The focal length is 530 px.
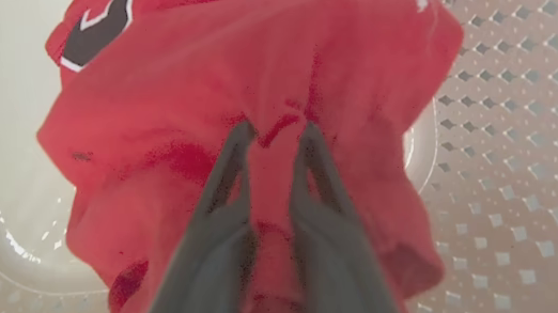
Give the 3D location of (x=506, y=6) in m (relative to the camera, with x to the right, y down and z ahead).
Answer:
(0.098, -0.064, 0.221)

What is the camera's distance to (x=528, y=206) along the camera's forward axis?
223 mm

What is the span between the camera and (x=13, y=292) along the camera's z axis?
26.4 cm

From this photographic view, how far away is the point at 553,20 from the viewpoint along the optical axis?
7.82 inches

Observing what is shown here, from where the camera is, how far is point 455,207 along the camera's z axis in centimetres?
26.7

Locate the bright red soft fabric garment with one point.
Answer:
[267,46]

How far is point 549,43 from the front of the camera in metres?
0.202

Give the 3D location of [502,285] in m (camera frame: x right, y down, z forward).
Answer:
(0.091, 0.052, 0.218)

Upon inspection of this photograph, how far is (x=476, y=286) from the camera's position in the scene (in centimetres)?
22.8

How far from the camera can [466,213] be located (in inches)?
10.20

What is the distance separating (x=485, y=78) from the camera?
242 millimetres
